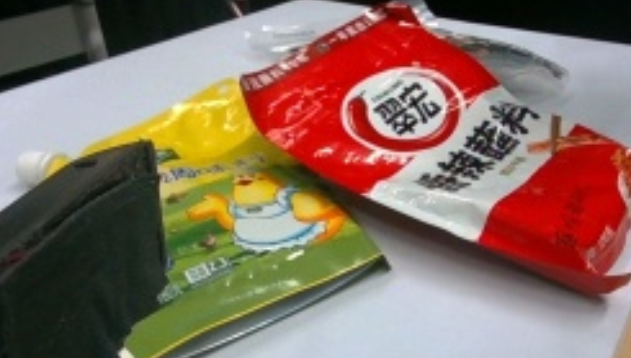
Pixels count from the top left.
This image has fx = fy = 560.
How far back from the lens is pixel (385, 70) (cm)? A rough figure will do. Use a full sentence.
In this image, the depth of pixel (385, 70) is roughly 34 cm.
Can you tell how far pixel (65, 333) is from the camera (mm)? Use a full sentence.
The estimated depth of pixel (65, 333) from the camera is 68 mm.
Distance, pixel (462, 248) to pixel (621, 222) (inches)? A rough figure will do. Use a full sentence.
The distance separating pixel (462, 248) and pixel (621, 222) is roughly 3 in.
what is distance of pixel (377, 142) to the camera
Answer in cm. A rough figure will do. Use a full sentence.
Measured from the camera, pixel (377, 142) is 30 cm away.
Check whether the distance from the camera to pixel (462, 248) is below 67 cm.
yes
